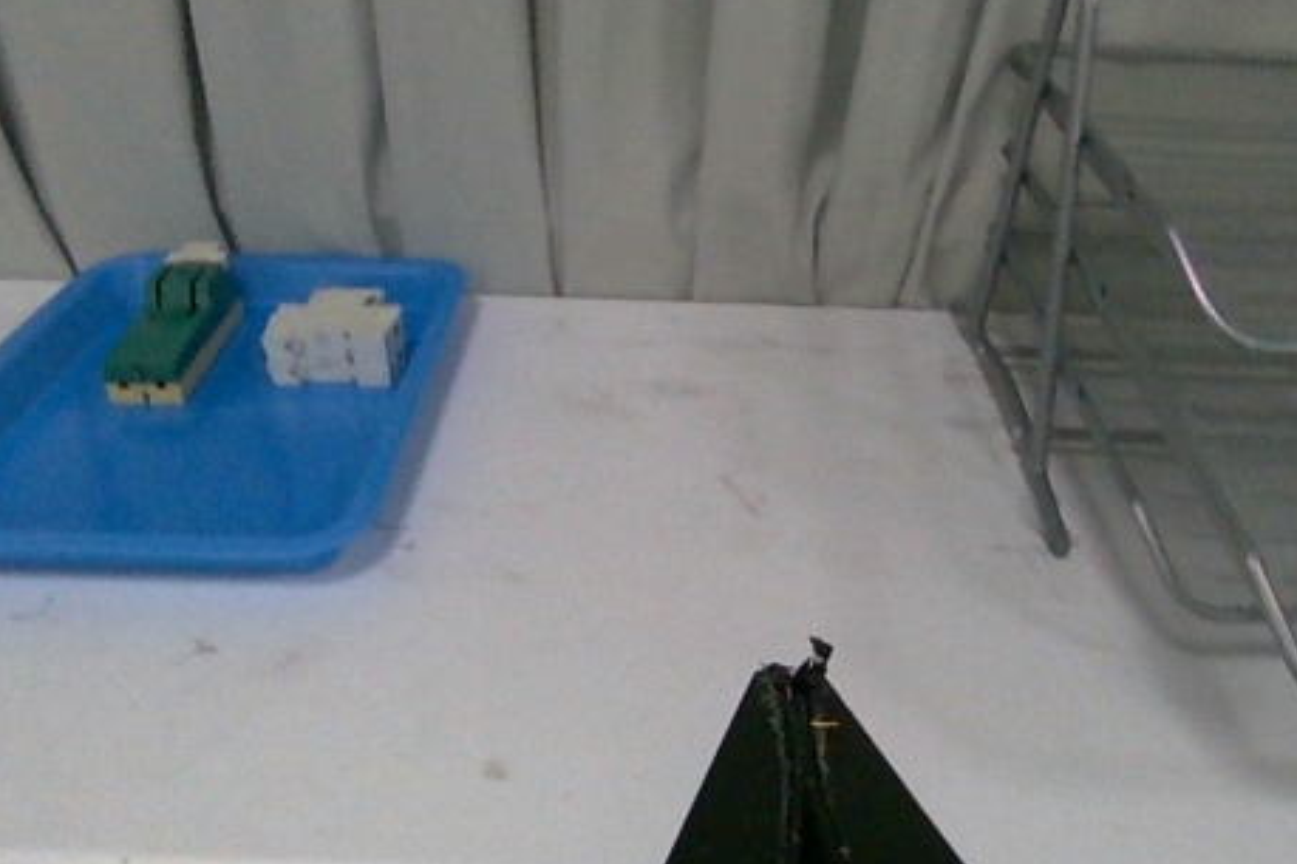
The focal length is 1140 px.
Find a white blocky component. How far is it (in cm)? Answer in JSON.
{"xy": [346, 332], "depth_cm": 66.8}
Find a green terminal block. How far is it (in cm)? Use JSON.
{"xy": [191, 318], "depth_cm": 68.8}
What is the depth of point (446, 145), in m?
0.71
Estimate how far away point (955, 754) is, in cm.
45.5
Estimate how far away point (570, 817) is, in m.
0.42
